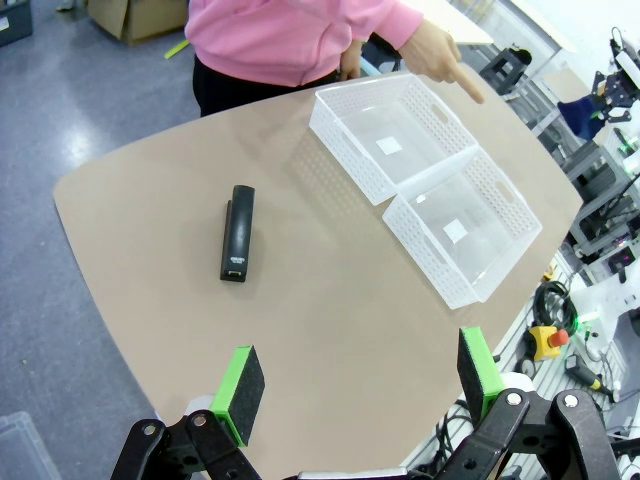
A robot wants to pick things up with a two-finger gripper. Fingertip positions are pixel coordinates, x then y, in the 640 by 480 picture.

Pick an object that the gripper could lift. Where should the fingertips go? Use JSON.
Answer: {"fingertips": [[216, 233], [255, 237]]}

